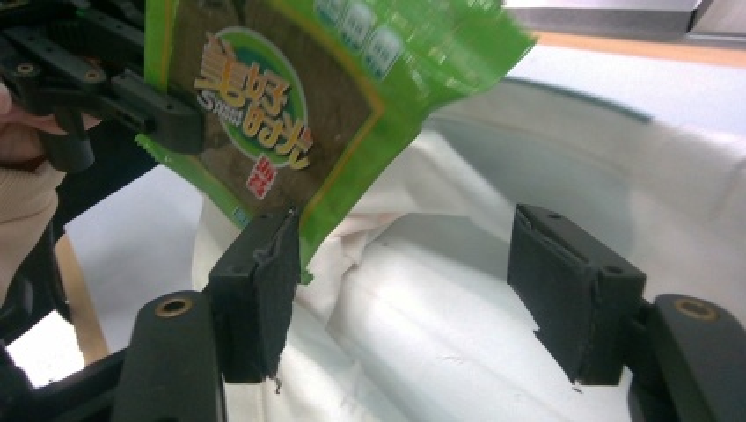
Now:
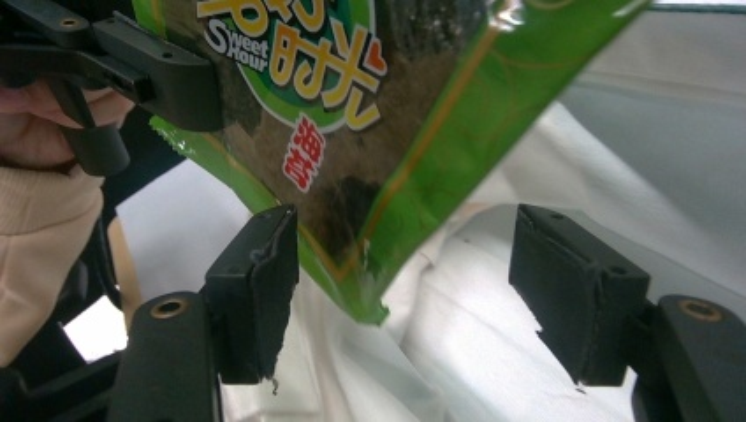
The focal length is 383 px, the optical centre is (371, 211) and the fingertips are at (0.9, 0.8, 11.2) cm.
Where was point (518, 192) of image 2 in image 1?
[418, 203]
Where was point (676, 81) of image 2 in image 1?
[509, 125]
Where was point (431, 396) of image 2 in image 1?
[351, 366]
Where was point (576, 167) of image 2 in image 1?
[453, 183]
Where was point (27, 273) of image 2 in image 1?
out of view
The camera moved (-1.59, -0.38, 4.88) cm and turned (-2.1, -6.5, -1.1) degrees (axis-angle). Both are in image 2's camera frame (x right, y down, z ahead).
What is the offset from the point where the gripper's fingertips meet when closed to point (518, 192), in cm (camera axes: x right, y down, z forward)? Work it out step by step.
Match in image 1: (418, 203)
Lens distortion: small
Without the rotation = (418, 203) rotated by (2.1, 6.5, 1.1) degrees = (463, 190)
Parallax in x = 463 - 518 = -55 px
Pixels from centre = 463 - 371 = 92 px
Depth = (focal length * move right - pixels from centre * move ahead) / parallax = (383 * (-1.59) - 92 * 4.88) / (-55) = (-608.97 - 448.96) / (-55) = -1057.93 / (-55) = 19.2 cm
Right of the camera = (x - centre x) * depth / focal length = (518 - 371) * 19.2 / 383 = 7.4 cm
Down from the camera = (y - centre y) * depth / focal length = (192 - 211) * 19.2 / 383 = -1.0 cm
From the fingertips = (right, down, depth) - fingertips = (7.4, -1.0, 19.2) - (0.9, 0.8, 11.2) = (6.5, -1.8, 8.0) cm
Would the fingertips close on that exact spot? no
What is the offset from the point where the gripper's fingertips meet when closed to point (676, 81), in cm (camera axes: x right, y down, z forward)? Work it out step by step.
Match in image 1: (509, 125)
Lens distortion: small
Without the rotation = (509, 125) rotated by (2.1, 6.5, 1.1) degrees = (564, 109)
Parallax in x = 564 - 676 = -112 px
Pixels from centre = 564 - 371 = 193 px
Depth = (focal length * move right - pixels from centre * move ahead) / parallax = (383 * (-1.59) - 193 * 4.88) / (-112) = (-608.97 - 941.84) / (-112) = -1550.81 / (-112) = 13.8 cm
Right of the camera = (x - centre x) * depth / focal length = (676 - 371) * 13.8 / 383 = 11.0 cm
Down from the camera = (y - centre y) * depth / focal length = (81 - 211) * 13.8 / 383 = -4.7 cm
From the fingertips = (right, down, depth) - fingertips = (11.0, -4.7, 13.8) - (0.9, 0.8, 11.2) = (10.1, -5.5, 2.6) cm
Would the fingertips close on that exact spot? no
